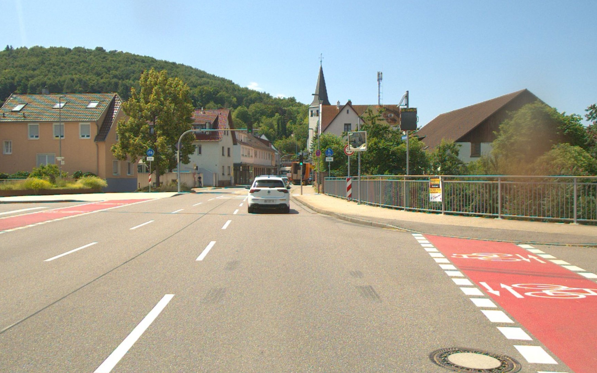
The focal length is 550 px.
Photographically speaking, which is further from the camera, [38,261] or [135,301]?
[38,261]

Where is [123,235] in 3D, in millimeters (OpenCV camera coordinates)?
(-4619, 1232, 14550)

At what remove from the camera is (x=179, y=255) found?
1089 cm

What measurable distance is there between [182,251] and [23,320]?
565cm

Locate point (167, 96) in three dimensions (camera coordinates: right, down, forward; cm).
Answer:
(-1226, -798, 5145)

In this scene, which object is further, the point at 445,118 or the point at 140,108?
the point at 445,118

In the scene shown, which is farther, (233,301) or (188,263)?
(188,263)

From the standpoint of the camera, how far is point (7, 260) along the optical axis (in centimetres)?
1056

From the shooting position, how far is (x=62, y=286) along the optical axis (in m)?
7.81

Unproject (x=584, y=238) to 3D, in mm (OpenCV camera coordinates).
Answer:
(6707, 1154, 13060)

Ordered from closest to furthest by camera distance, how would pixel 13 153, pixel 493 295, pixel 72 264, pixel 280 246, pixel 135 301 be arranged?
pixel 135 301, pixel 493 295, pixel 72 264, pixel 280 246, pixel 13 153

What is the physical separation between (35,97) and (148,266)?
56.0m

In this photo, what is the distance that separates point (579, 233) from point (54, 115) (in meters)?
52.2

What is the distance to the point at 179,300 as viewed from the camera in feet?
23.0

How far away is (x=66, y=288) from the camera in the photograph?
304 inches

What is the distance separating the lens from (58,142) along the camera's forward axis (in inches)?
2130

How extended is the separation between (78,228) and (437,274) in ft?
37.8

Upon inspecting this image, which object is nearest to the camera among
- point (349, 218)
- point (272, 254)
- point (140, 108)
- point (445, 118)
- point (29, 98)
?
point (272, 254)

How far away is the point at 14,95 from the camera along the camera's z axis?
193 feet

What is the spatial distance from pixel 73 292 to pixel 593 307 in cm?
671

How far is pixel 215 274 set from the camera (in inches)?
349

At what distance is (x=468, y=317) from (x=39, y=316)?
4.78 metres

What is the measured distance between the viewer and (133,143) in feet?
157
